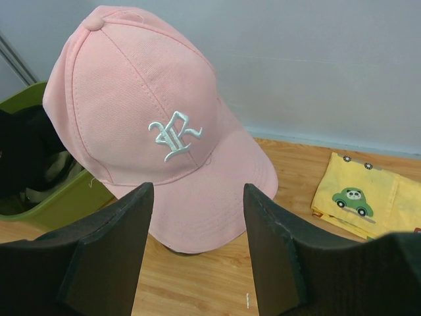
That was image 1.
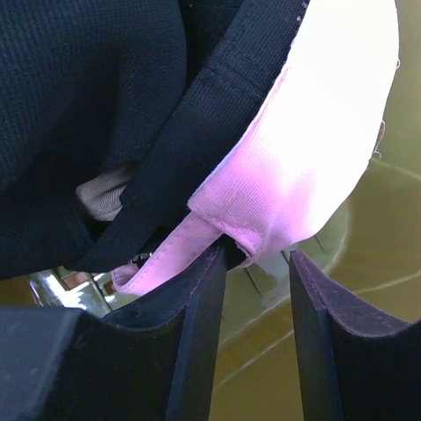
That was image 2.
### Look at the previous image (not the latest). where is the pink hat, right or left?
Left

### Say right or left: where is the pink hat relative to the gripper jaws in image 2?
Right

